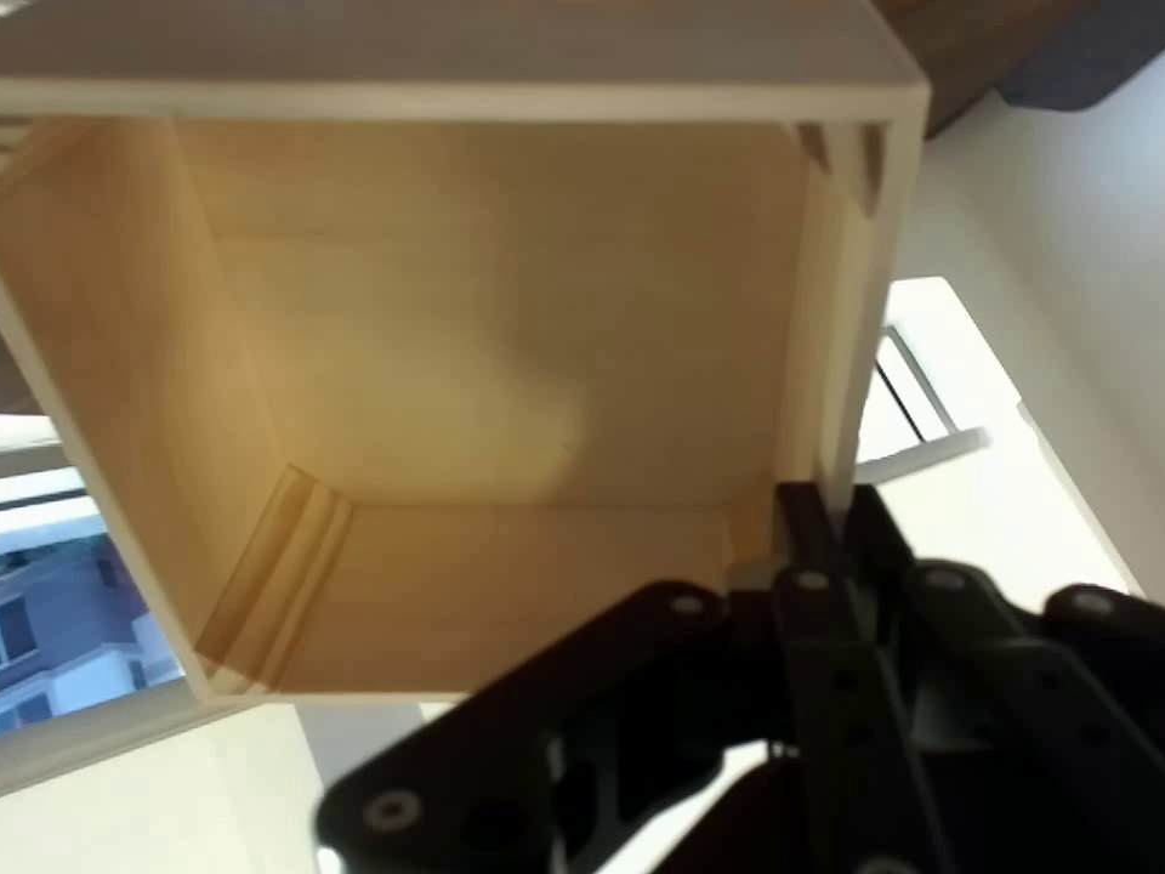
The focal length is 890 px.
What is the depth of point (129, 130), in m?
0.16
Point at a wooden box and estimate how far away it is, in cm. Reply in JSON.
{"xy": [430, 262], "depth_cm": 19.9}
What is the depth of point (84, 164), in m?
0.15
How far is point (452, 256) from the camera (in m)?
0.20
